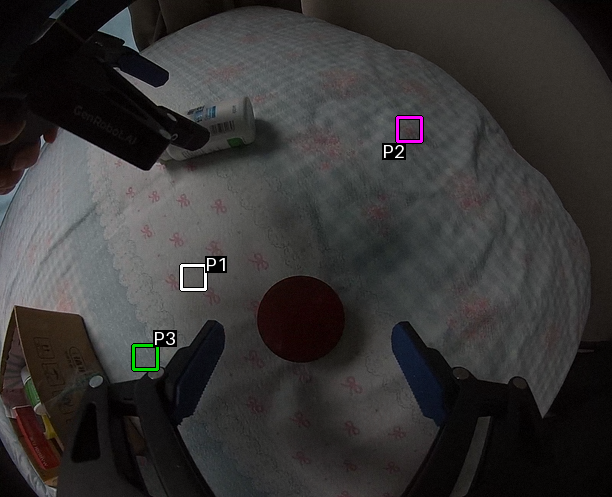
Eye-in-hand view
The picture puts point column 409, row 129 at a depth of 19.6 centimetres.
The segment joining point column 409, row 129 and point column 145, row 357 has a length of 33.7 centimetres.
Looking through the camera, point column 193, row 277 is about 17.8 centimetres away.
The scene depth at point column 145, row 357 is 16.4 centimetres.
